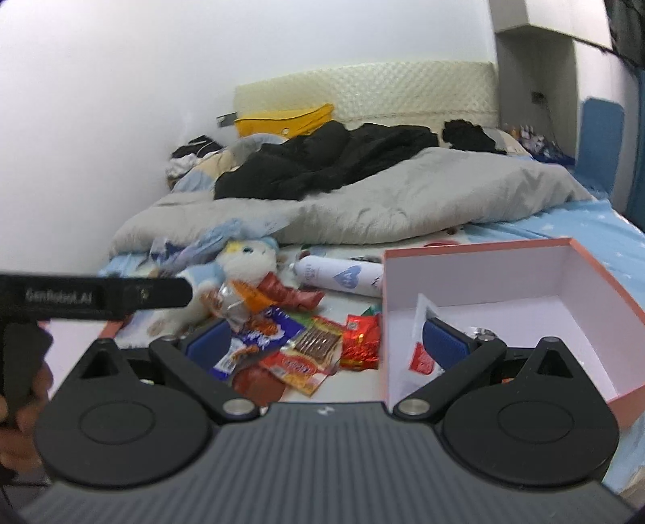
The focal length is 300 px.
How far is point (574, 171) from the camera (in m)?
1.347
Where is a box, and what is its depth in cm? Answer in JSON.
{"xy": [525, 290], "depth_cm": 43.3}
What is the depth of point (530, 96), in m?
1.562
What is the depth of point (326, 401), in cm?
35.0
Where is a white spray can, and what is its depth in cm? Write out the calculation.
Location: (354, 277)
Edge pixels: (335, 290), (340, 258)
Size in the image = √((340 − 335)² + (290 − 258)²) = 32 px
True size ≈ 5.7 cm
Depth = focal length × true size ÷ size in the image = 300 × 5.7 ÷ 32 = 53.4 cm
